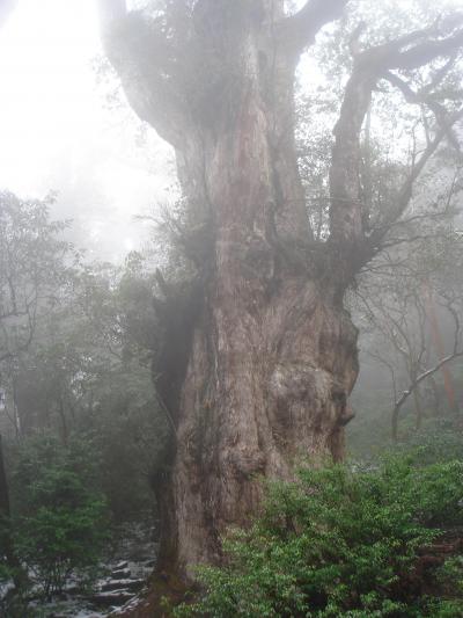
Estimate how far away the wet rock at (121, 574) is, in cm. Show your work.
Edges: (112, 577), (130, 571)
Actual size ≈ 30.7 cm
Apparent size = sqrt((130 - 112)^2 + (577 - 571)^2) = 19 px
Focal length ≈ 520 px
Distance from the camera = focal length * actual size / apparent size = 520 * 30.7 / 19 = 840.2 cm
